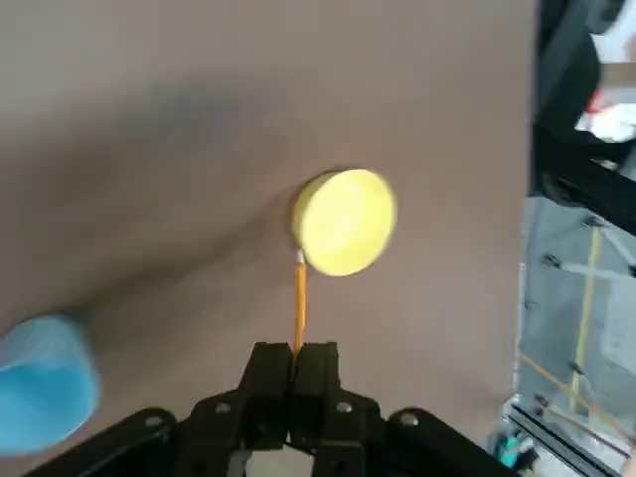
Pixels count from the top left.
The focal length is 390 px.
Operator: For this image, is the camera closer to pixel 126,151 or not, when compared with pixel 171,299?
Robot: Yes.
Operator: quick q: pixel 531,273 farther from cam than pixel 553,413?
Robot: No.
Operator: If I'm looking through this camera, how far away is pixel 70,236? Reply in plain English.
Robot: The camera sees pixel 70,236 at a depth of 12.6 in.
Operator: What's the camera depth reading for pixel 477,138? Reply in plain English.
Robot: The camera sees pixel 477,138 at a depth of 21.3 in.
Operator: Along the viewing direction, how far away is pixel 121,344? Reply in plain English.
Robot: The camera sees pixel 121,344 at a depth of 14.6 in.
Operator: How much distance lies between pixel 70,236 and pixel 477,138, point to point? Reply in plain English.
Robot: The distance from pixel 70,236 to pixel 477,138 is 19.9 in.
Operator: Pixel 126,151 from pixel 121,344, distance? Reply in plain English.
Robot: Pixel 126,151 and pixel 121,344 are 7.3 in apart.
